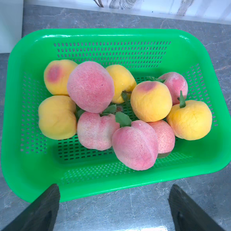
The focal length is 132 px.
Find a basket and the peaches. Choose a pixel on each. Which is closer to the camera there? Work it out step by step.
Basket: pixel (125, 33), depth: about 26.3 cm
Peaches: pixel (151, 101), depth: about 23.2 cm
Depths: 23.2 < 26.3
Answer: peaches
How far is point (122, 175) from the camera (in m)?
0.198
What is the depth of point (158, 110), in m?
0.235
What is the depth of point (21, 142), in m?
0.194
